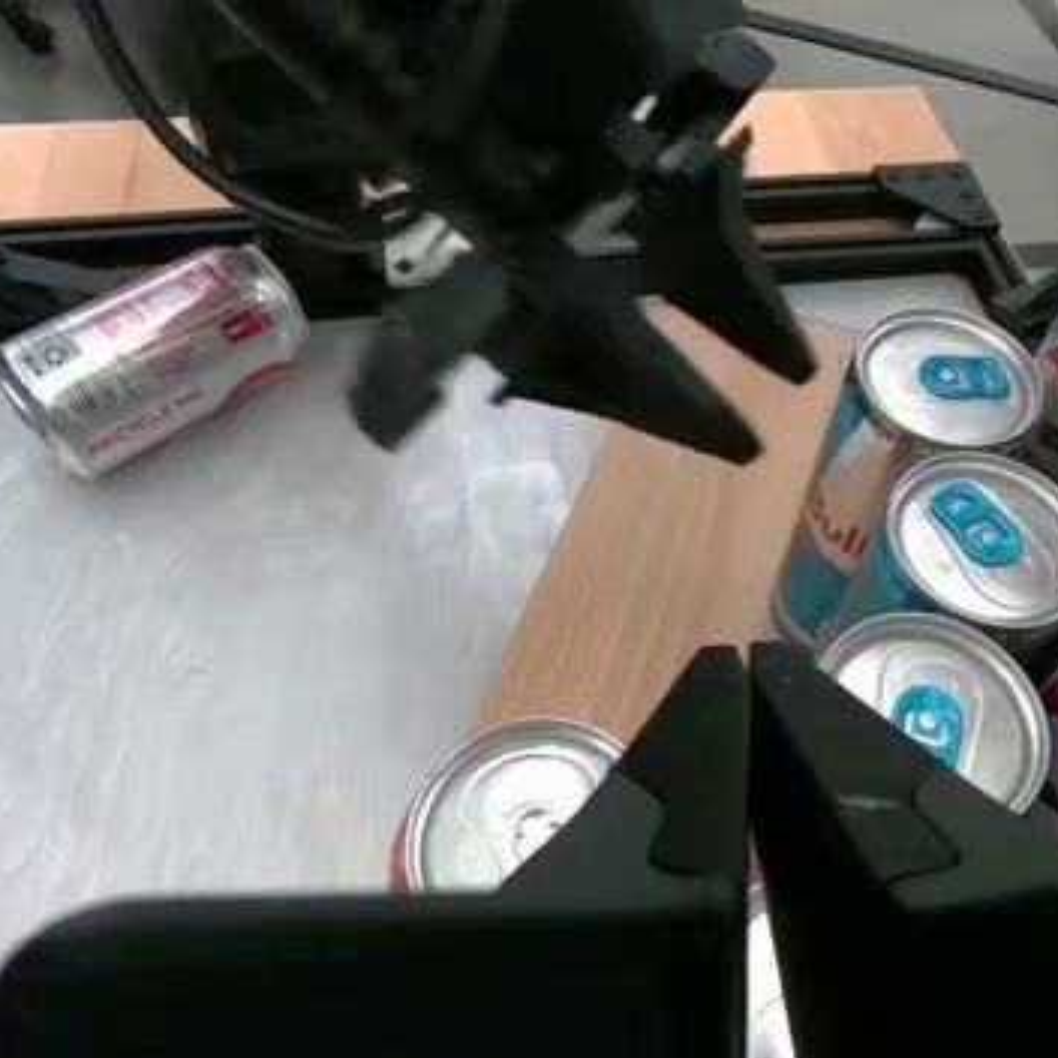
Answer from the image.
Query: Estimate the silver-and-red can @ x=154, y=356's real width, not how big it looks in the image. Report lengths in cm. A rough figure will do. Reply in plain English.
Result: I'd estimate 6 cm.
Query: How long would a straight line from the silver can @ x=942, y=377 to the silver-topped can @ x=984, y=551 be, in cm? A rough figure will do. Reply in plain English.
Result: That's roughly 6 cm.
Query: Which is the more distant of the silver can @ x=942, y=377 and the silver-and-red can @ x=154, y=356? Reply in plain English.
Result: The silver-and-red can is further away.
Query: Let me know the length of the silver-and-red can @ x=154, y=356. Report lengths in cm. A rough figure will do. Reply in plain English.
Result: About 12 cm.
